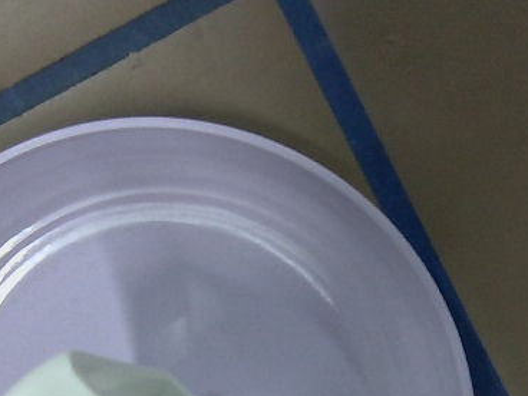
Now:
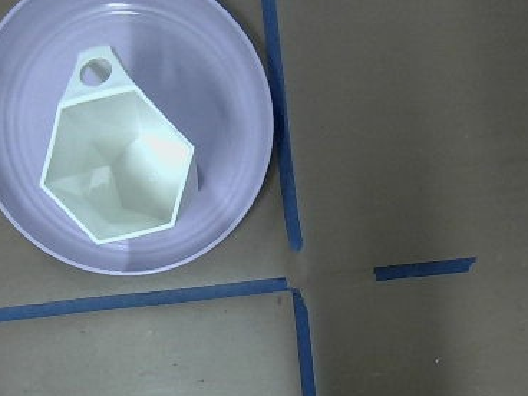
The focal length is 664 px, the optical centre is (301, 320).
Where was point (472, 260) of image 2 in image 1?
out of view
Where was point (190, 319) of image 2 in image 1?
out of view
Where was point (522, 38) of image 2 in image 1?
out of view
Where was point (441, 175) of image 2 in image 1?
out of view
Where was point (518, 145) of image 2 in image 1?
out of view
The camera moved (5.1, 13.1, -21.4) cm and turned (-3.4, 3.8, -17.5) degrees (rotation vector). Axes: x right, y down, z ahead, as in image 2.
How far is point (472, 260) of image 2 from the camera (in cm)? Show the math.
Same point in image 1: out of view, so can't triangulate
Estimated depth ≈ 48.1 cm
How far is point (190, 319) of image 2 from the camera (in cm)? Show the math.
Same point in image 1: out of view, so can't triangulate
Estimated depth ≈ 48.4 cm
